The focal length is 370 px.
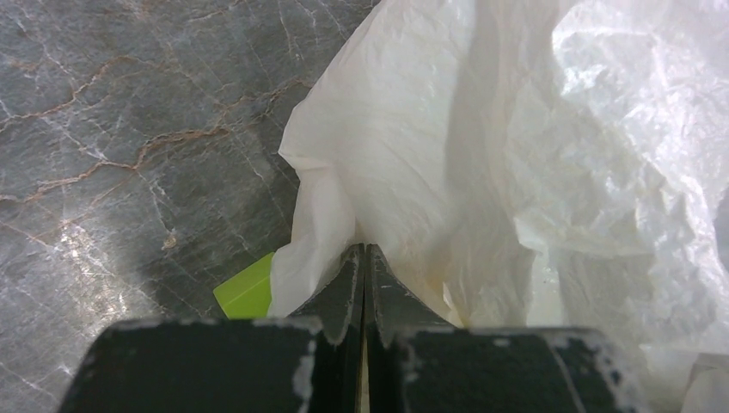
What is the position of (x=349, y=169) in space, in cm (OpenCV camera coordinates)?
(-0.8, -1.5, 14.4)

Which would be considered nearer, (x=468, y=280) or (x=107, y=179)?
(x=107, y=179)

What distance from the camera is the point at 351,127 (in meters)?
0.143

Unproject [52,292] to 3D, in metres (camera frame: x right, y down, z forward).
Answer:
(-0.092, 0.025, 0.107)

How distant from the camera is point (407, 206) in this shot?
5.93 inches

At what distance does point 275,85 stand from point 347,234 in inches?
2.40

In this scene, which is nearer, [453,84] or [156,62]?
[156,62]

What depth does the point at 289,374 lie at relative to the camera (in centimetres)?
3.0

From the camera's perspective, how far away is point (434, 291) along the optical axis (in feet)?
0.505

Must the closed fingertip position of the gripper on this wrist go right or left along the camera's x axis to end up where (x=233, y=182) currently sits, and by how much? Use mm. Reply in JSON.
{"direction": "left", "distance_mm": 46}

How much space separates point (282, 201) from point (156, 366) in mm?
110

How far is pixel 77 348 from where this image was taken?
11.0cm

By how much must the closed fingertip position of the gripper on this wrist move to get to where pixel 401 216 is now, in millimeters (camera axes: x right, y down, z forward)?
(14, -15, 1)

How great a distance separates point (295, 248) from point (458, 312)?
7.3 centimetres

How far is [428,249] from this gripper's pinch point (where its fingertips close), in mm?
26

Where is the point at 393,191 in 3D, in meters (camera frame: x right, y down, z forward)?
(0.009, -0.007, 0.149)

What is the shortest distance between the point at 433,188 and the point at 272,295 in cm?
7.4

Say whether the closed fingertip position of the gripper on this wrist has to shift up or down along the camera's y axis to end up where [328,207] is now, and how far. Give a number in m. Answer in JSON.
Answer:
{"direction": "up", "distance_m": 0.018}

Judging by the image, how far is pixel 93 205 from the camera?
0.111 meters

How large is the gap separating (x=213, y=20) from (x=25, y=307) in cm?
10.4

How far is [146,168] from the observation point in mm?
117

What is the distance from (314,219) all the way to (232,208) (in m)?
0.029

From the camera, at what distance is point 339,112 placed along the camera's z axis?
141mm

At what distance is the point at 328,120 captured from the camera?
0.141 m
